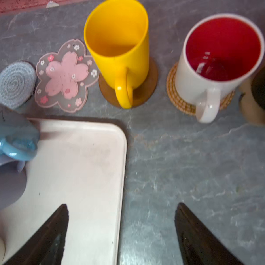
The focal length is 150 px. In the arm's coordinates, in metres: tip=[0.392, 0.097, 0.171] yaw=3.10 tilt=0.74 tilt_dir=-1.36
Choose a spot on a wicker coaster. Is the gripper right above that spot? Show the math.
Wicker coaster: at (172, 91)
Where the gripper would land: (141, 188)
Gap right in the picture ~ 0.058 m
Gap up in the picture ~ 0.151 m
Picture right, in the arm's axes = (cos(yaw), sin(yaw)) = (cos(3.10), sin(3.10)) = (-0.999, 0.042)
Picture up, in the arm's axes = (-sin(yaw), cos(yaw)) = (-0.042, -0.999)
Move = gap right * picture right + gap up * picture up = 0.058 * (-0.999, 0.042) + 0.151 * (-0.042, -0.999) = (-0.064, -0.148) m
Goal = tip + move = (0.392, 0.097) + (-0.064, -0.148) = (0.328, -0.051) m
Length of the move = sqrt((-0.064)**2 + (-0.148)**2) = 0.161 m
Lined up (within 0.02 m)? 0.161 >= 0.02, so no
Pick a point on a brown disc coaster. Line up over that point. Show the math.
Brown disc coaster: at (151, 78)
Where the gripper would land: (141, 188)
Gap right in the picture ~ 0.024 m
Gap up in the picture ~ 0.174 m
Picture right, in the arm's axes = (cos(yaw), sin(yaw)) = (cos(3.10), sin(3.10)) = (-0.999, 0.042)
Picture up, in the arm's axes = (-sin(yaw), cos(yaw)) = (-0.042, -0.999)
Move = gap right * picture right + gap up * picture up = 0.024 * (-0.999, 0.042) + 0.174 * (-0.042, -0.999) = (-0.031, -0.173) m
Goal = tip + move = (0.392, 0.097) + (-0.031, -0.173) = (0.361, -0.076) m
Length of the move = sqrt((-0.031)**2 + (-0.173)**2) = 0.176 m
Lined up to begin with (within 0.02 m)? 0.176 >= 0.02, so no
